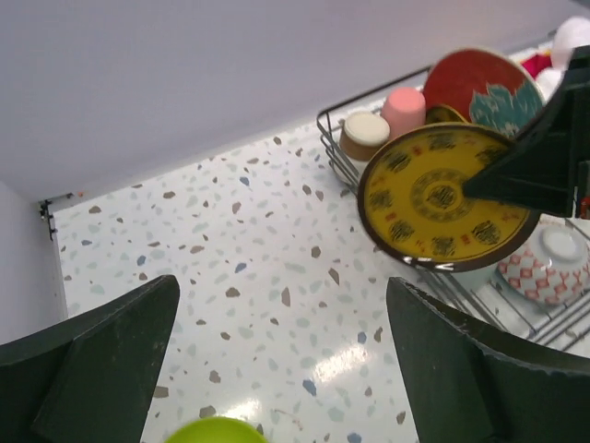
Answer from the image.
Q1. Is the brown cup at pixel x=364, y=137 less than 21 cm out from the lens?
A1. no

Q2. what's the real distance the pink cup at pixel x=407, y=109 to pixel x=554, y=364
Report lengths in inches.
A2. 19.0 in

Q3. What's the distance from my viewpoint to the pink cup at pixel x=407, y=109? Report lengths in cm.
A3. 49.9 cm

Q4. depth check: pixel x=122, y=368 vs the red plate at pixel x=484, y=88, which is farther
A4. the red plate at pixel x=484, y=88

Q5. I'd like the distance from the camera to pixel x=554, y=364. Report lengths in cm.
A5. 6.5 cm

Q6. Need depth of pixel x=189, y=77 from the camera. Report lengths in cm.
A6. 52.5 cm

